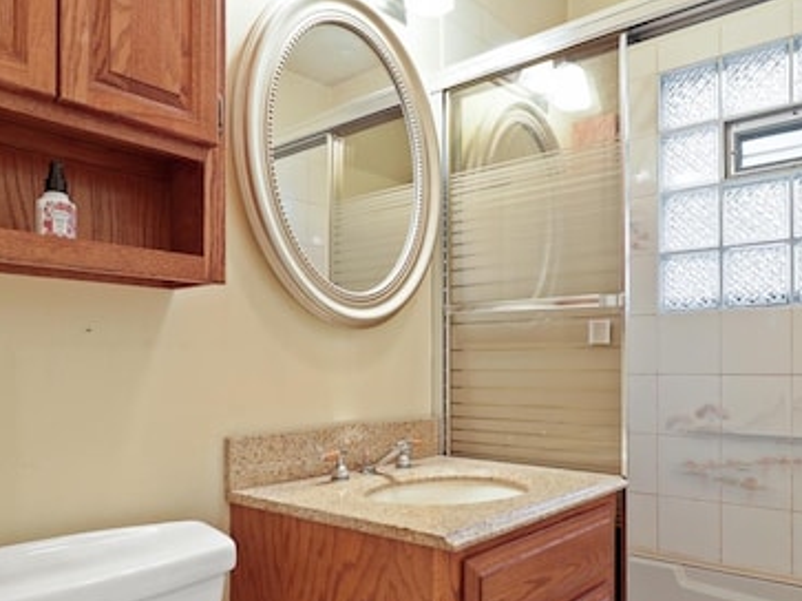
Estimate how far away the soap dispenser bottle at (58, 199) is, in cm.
95.7
